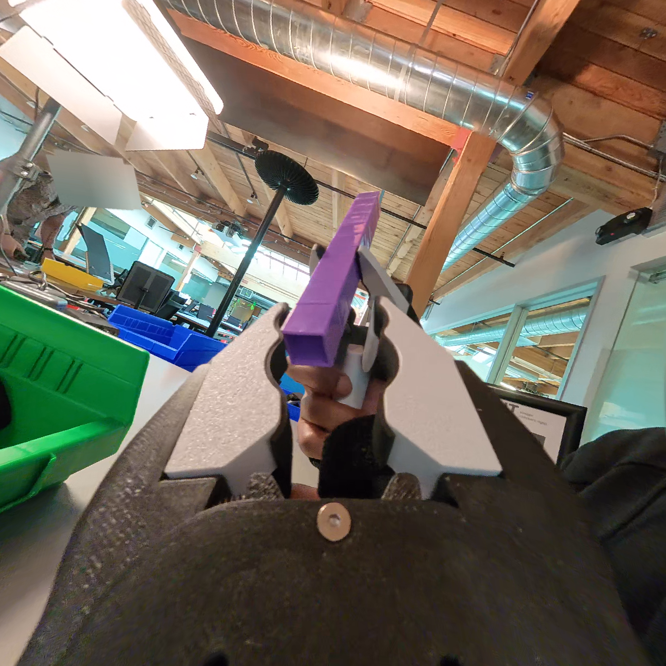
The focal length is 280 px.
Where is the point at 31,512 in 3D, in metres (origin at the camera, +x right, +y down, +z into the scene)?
(-0.180, 0.107, 0.167)

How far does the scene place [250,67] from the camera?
2204 millimetres

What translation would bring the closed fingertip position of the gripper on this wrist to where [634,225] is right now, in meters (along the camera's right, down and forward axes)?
(1.957, -0.683, 1.663)

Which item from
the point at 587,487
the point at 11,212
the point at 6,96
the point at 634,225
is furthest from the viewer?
the point at 6,96

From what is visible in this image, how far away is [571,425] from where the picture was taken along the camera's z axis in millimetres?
484

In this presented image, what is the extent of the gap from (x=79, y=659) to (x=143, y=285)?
7.459ft

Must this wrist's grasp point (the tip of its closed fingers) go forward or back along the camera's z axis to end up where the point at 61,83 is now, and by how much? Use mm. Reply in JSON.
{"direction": "forward", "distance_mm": 366}

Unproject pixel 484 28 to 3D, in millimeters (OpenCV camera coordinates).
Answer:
(998, -2000, 1838)

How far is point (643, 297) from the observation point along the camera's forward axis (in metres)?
1.75

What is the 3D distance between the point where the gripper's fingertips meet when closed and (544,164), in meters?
2.20

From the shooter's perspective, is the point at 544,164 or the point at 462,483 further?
the point at 544,164

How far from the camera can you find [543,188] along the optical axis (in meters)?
1.82

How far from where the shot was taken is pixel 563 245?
8.529 feet

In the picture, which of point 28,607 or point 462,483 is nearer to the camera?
point 462,483

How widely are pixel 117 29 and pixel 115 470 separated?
599 mm

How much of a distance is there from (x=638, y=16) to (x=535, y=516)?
2.83m

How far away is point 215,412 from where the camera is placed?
0.250ft

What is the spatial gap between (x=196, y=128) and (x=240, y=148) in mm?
3655

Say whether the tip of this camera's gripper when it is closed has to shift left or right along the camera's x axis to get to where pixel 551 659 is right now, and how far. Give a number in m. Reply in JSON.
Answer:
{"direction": "right", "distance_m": 0.028}

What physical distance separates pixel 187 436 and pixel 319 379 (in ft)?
0.42

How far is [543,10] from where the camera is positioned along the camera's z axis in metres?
1.41

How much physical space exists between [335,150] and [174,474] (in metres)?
2.61

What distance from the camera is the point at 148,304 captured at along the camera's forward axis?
6.453ft

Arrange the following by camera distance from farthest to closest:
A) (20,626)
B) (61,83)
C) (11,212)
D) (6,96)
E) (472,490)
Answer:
(6,96), (11,212), (61,83), (20,626), (472,490)

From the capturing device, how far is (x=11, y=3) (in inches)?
17.32

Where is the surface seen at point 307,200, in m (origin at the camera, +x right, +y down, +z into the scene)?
(-0.161, -0.823, 1.739)

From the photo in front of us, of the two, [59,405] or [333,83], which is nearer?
[59,405]
